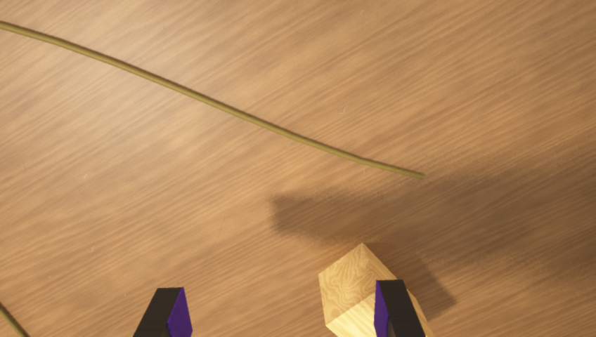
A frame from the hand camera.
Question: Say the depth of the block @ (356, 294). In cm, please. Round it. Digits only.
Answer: 19

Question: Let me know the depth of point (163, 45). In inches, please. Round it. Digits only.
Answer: 7

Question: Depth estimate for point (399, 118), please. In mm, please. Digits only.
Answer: 196

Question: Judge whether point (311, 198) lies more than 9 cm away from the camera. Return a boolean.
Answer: True

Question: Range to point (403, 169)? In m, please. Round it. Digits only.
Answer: 0.21

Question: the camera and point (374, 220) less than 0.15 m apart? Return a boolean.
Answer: False

